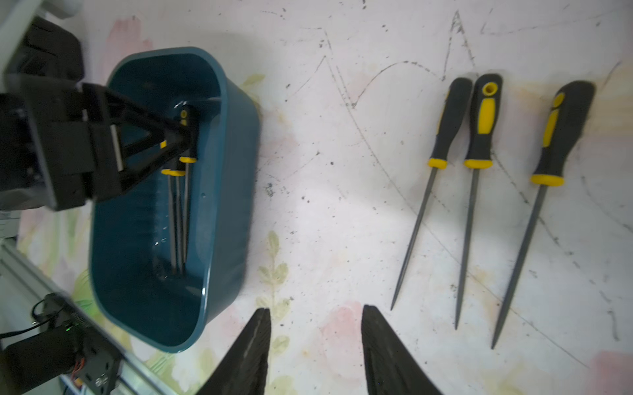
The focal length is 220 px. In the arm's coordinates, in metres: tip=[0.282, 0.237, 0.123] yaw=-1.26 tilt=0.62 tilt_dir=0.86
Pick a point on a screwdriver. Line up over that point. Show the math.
Screwdriver: at (574, 96)
Spot straight below the gripper: (357, 261)
Offset right in the picture: about 0.139 m
Offset up in the picture: about 0.111 m
Picture right, in the arm's axes = (cos(yaw), sin(yaw)) = (cos(-1.26), sin(-1.26)) = (0.306, -0.952)
Picture up, in the arm's axes = (-sin(yaw), cos(yaw)) = (0.952, 0.306)
Move = offset right * picture right + offset up * picture up = 0.139 * (0.306, -0.952) + 0.111 * (0.952, 0.306) = (0.148, -0.098) m
Goal = tip + move = (0.282, 0.237) + (0.148, -0.098) = (0.430, 0.139) m
Length of the move = sqrt(0.148^2 + (-0.098)^2) = 0.178 m
Already lined up (within 0.02 m)? 0.178 >= 0.02, so no
